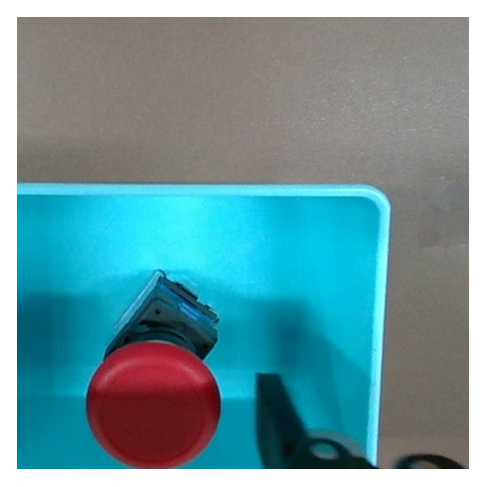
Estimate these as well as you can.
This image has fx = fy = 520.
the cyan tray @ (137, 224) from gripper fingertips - 83 mm
